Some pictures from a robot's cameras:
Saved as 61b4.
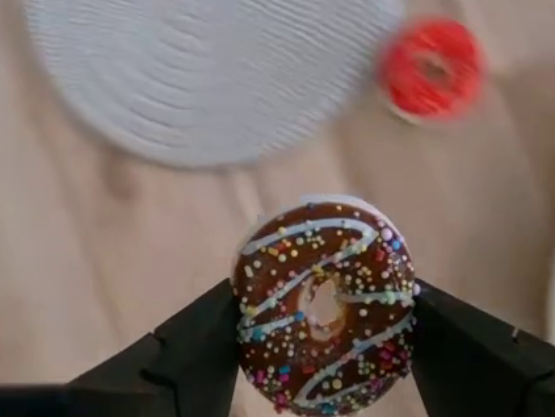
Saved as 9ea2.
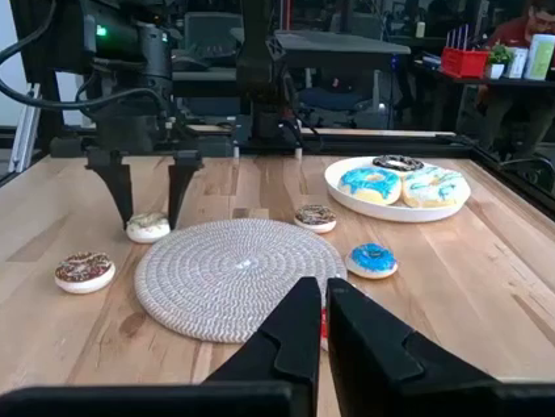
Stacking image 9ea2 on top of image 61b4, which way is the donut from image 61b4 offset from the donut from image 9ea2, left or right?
right
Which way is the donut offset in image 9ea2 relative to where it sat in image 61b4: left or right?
left
